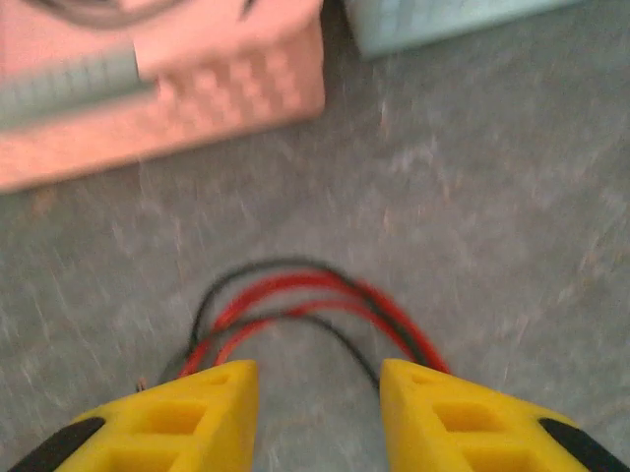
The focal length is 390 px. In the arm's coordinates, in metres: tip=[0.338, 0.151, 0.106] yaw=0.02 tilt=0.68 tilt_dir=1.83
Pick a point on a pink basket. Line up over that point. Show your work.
Pink basket: at (228, 74)
Spot straight below the gripper: (355, 346)
Gap right in the image ≈ -0.041 m
Gap up in the image ≈ 0.106 m
Image right, in the arm's axes = (cos(yaw), sin(yaw)) = (cos(0.02), sin(0.02)) = (1.000, 0.020)
Image up, in the arm's axes = (-sin(yaw), cos(yaw)) = (-0.020, 1.000)
Move = gap right × image right + gap up × image up = -0.041 × (1.000, 0.020) + 0.106 × (-0.020, 1.000) = (-0.043, 0.105) m
New position = tip + move = (0.338, 0.151) + (-0.043, 0.105) = (0.295, 0.256) m
Length of the move = √((-0.043)² + 0.105²) = 0.113 m
Lined up to begin with (within 0.02 m)? 0.113 ≥ 0.02, so no
